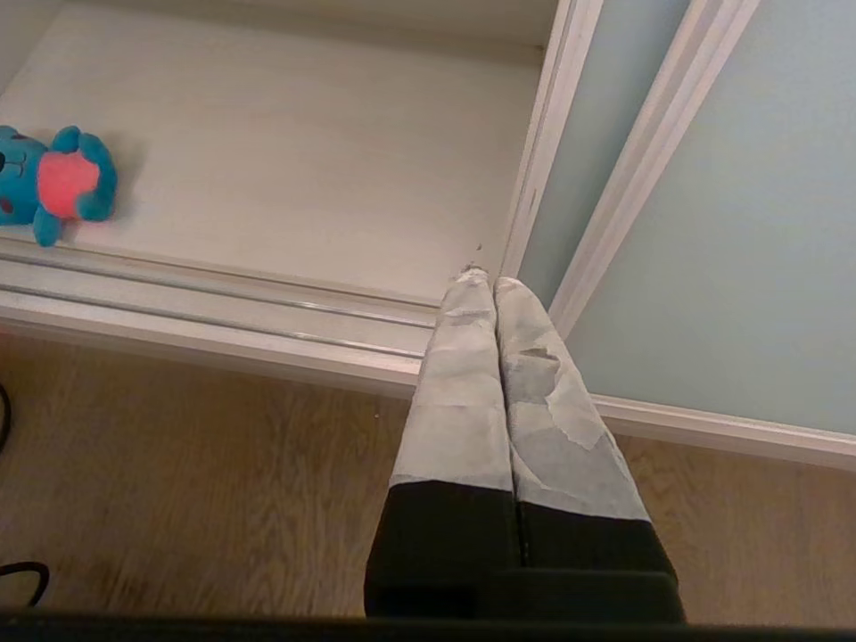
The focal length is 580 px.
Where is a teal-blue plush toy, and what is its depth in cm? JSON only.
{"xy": [35, 184], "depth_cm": 67.1}
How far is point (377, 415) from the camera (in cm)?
72.0
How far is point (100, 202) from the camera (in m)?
0.694
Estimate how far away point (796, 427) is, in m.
0.647
